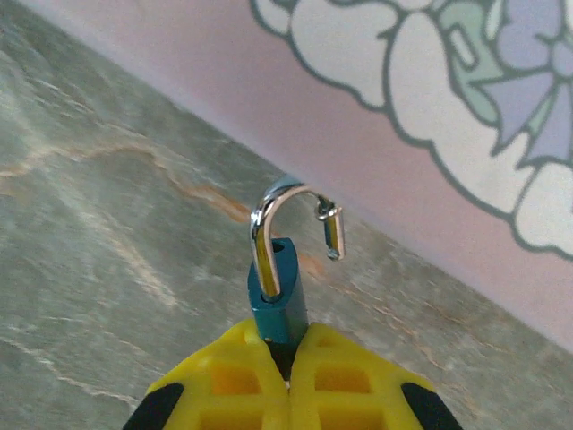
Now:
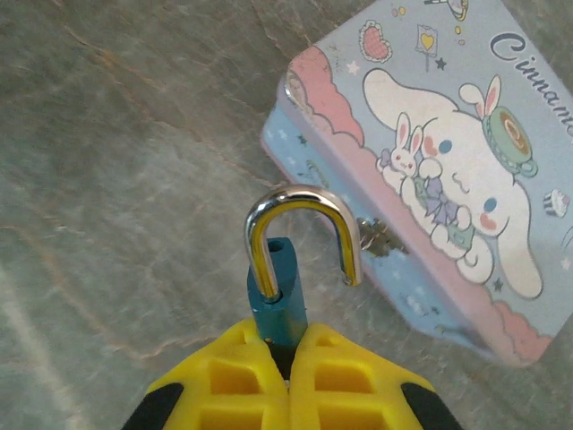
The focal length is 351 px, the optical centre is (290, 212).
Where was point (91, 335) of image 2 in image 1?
out of view
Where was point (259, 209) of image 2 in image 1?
moved
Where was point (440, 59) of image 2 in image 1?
out of view
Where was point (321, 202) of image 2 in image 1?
moved
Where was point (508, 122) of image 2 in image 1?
out of view
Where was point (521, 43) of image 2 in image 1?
out of view
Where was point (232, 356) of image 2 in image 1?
on the gripper
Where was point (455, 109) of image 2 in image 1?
out of view
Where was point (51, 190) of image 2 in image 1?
out of view
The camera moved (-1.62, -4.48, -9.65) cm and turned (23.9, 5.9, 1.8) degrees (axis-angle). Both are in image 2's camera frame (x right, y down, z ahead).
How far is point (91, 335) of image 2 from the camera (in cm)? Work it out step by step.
In image 1: out of view, so can't triangulate
Depth by eye ≈ 17.8 cm
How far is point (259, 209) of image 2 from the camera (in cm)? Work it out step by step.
In image 1: it moved, so can't triangulate
Depth by eye ≈ 6.7 cm
